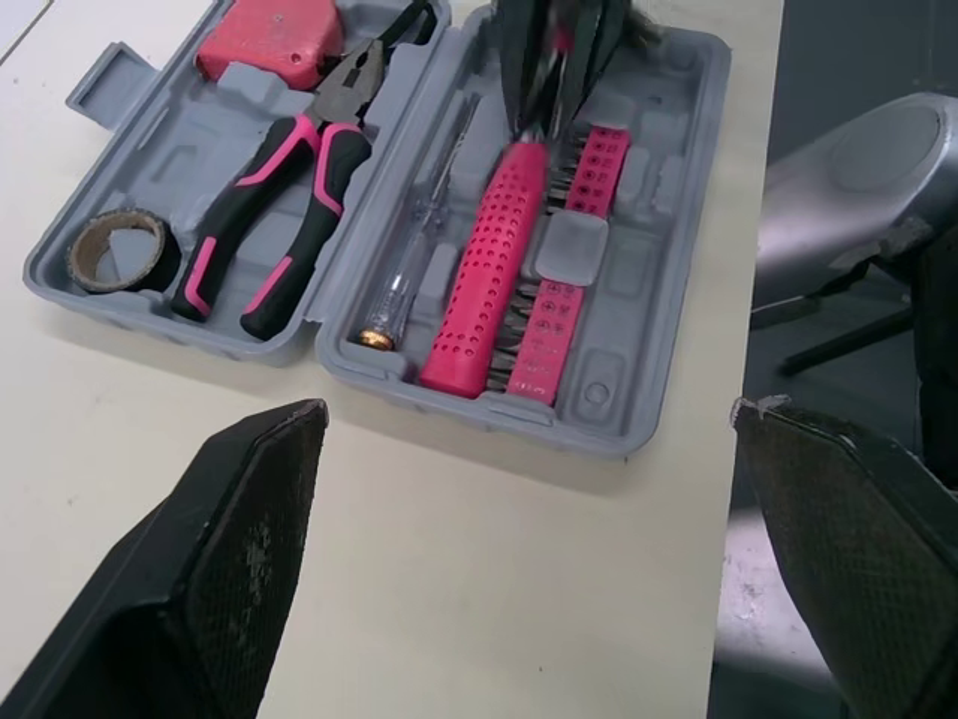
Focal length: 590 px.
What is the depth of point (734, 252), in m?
0.23
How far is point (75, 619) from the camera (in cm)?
5.4
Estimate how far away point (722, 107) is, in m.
0.24
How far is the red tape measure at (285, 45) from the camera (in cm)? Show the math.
Physical size ≈ 6.5 cm
Edges: (201, 45), (342, 45)
Size in pixels = 342 - 201 = 141 px
Distance from the camera = focal length · physical size / size in pixels = 590 · 6.5 / 141 = 27.2 cm
